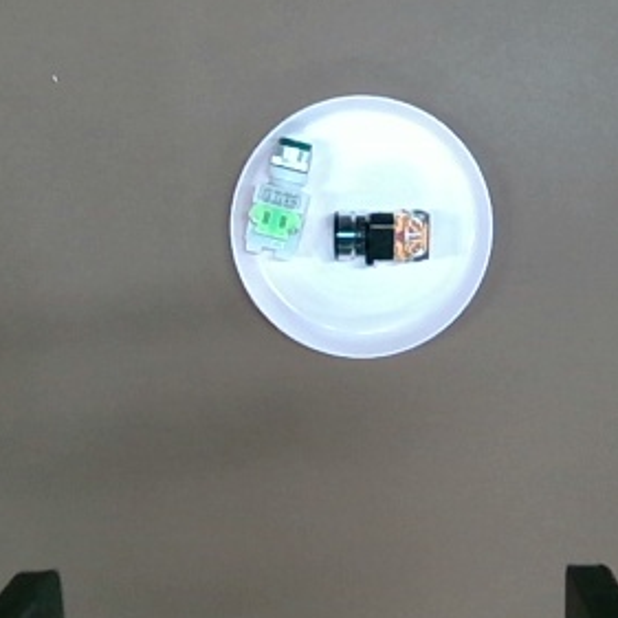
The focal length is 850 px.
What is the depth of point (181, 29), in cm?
60.3
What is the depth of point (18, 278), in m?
0.624
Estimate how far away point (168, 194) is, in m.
0.616
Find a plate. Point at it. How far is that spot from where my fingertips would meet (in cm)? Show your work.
Where the fingertips would meet: pixel (314, 584), depth: about 16.4 cm
Plate: pixel (381, 155), depth: about 60.8 cm
Ahead = object depth - fingertip depth = 60.8 - 16.4 = 44.4 cm
Right of the fingertips: about 1.9 cm
Down from the fingertips: about -14.5 cm
Distance = sqrt(ahead^2 + right^2 + down^2) = sqrt(44.4^2 + 1.9^2 + (-14.5)^2) = 46.7 cm
